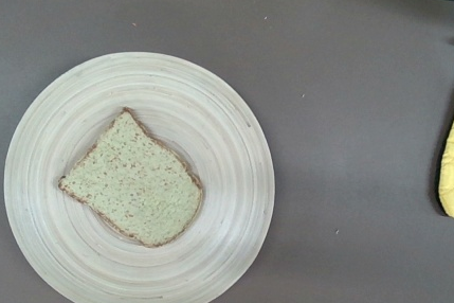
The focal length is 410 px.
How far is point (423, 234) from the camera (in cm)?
56.4
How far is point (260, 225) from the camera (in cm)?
51.0
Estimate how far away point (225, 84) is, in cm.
46.9
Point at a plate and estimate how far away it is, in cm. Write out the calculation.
Pixel: (222, 167)
Endpoints: (4, 185), (274, 185)
Apparent size = 274 − 4 = 270 px
Actual size ≈ 31.3 cm
Depth = focal length × actual size ÷ apparent size = 410 × 31.3 ÷ 270 = 47.5 cm
